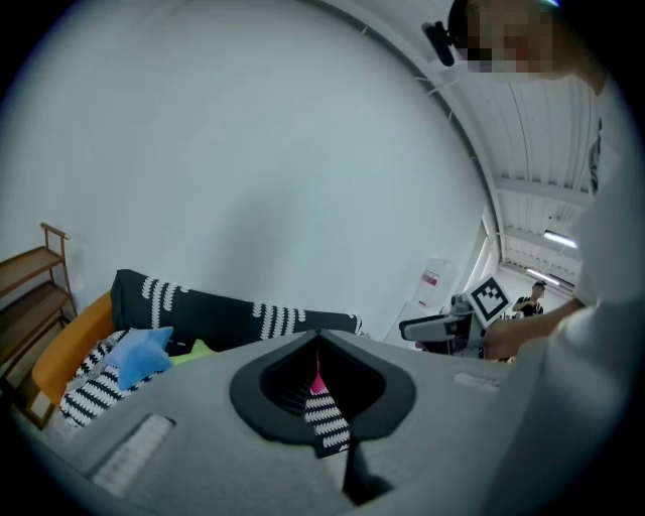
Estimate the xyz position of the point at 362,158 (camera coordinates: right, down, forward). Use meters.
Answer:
(0.244, -0.541, 0.756)

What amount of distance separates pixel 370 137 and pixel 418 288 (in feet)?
4.20

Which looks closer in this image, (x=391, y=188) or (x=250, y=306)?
(x=250, y=306)

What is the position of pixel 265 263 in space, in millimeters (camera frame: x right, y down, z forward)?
(-272, 47, 745)

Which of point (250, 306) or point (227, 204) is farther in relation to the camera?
point (250, 306)

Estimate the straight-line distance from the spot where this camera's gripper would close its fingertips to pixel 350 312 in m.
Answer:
1.02

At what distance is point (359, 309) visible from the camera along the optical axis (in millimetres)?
1057

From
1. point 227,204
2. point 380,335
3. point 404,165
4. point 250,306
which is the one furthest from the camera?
point 380,335

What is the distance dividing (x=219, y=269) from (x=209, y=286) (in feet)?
0.38

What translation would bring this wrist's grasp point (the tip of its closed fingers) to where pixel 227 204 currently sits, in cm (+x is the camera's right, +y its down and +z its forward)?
(-42.3, -28.1, 49.8)

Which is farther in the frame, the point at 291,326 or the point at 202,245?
the point at 291,326

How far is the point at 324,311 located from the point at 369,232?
577 millimetres

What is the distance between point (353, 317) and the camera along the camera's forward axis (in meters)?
1.02

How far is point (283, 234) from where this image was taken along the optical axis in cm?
73.6

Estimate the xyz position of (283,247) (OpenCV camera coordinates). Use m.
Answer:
(-0.179, -0.035, 0.754)

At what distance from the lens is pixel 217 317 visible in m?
0.66

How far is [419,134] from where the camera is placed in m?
0.84

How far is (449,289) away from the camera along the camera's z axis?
42.06 inches

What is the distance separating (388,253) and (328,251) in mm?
462

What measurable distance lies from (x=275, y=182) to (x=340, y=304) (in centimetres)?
82.3

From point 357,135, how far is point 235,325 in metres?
1.23

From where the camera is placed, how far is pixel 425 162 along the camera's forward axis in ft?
3.01

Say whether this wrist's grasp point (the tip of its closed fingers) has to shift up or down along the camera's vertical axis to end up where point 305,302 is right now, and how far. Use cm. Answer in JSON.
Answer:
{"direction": "down", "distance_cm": 24.0}

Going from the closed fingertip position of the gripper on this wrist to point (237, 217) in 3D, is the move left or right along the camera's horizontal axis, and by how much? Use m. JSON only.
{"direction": "left", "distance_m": 0.384}

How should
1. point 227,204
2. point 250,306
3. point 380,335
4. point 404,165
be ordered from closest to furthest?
point 227,204, point 250,306, point 404,165, point 380,335

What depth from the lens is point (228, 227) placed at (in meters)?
0.64

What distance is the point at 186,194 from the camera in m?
0.53
